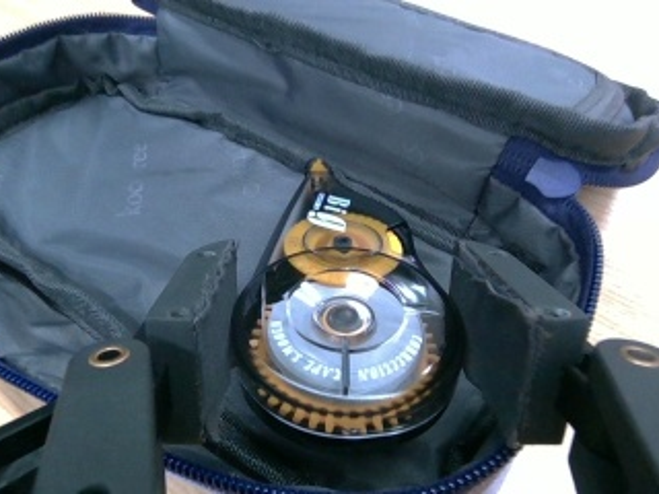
the surface at [622, 175] depth (from camera): 4.9 in
the open grey pencil case at [77, 175] depth (from camera): 6.6 in
the round correction tape dispenser at [344, 344] depth (from camera): 3.5 in
the surface at [77, 134] depth (from camera): 7.1 in
the surface at [136, 264] depth (from camera): 5.7 in
the surface at [639, 233] depth (from camera): 6.2 in
depth of the surface at [359, 46]: 5.4 in
